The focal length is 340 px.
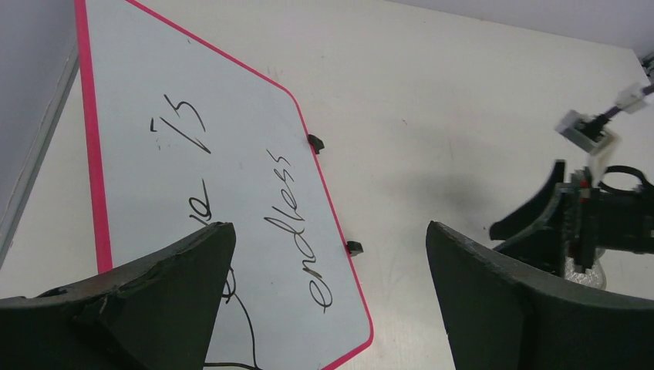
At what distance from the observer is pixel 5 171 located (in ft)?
1.369

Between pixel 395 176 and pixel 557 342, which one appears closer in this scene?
pixel 557 342

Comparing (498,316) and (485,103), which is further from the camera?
(485,103)

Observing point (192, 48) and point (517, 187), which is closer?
point (192, 48)

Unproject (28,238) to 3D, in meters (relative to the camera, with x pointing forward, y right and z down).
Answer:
(0.377, -0.346, 0.059)

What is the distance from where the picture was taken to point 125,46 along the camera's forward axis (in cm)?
27.1

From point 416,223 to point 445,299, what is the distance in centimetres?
35.0

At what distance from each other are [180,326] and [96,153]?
0.166 meters

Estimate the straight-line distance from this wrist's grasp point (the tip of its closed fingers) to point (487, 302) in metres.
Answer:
0.075

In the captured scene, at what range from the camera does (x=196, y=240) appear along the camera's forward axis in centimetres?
11.5

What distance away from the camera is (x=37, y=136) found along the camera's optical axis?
46.4cm

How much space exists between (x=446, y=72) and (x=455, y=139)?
14.5 centimetres

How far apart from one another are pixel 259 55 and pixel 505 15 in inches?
20.00

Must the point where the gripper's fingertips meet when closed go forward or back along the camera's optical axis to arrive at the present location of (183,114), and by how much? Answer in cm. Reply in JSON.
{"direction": "forward", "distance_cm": 14.3}

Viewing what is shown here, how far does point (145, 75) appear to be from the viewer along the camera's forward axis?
0.902ft

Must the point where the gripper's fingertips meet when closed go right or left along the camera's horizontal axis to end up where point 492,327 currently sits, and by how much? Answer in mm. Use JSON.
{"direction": "right", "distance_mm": 44}

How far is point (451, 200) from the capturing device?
0.492m

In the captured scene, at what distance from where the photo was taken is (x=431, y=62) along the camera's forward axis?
0.606m

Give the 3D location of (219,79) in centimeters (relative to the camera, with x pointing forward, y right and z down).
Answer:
(36.4, -12.3, -11.8)

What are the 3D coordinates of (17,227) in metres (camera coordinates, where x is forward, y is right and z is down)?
(0.381, -0.363, 0.046)

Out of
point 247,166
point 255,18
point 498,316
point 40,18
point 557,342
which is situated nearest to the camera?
point 557,342

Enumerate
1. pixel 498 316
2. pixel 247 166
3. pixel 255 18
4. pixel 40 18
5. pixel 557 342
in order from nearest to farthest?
pixel 557 342 < pixel 498 316 < pixel 247 166 < pixel 40 18 < pixel 255 18

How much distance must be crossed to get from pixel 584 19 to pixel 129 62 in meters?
0.826

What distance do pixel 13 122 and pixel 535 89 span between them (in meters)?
0.823

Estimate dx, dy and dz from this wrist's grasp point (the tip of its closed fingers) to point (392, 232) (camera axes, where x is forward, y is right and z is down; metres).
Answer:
(0.305, 0.084, 0.043)

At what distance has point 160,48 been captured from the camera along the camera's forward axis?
0.305 m

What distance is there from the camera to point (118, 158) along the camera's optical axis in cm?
22.3
